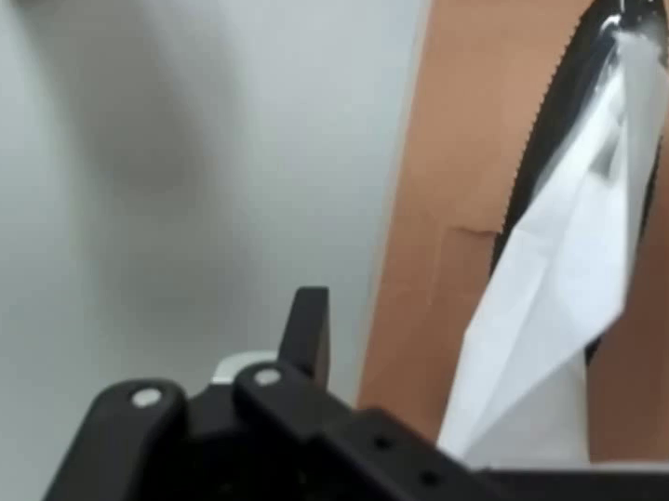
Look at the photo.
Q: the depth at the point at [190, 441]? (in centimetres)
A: Around 11.1 centimetres.
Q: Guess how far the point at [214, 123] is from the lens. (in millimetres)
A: The depth is 340 millimetres.
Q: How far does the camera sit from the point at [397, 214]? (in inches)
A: 8.6 inches.
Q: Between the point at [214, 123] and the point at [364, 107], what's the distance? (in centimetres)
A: Somewhere around 7.4 centimetres.
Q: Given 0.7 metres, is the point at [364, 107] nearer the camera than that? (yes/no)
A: yes
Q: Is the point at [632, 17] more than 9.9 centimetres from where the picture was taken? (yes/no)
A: yes
